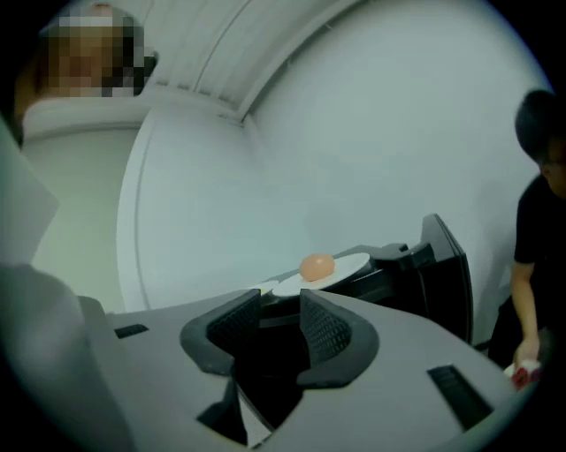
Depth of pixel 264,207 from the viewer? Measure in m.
about 1.036 m
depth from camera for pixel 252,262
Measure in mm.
about 784 mm
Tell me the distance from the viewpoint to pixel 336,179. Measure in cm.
about 79.3 cm
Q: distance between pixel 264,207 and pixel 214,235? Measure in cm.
about 45.3 cm
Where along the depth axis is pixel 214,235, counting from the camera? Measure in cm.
about 71.4 cm
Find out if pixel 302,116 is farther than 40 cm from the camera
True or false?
true
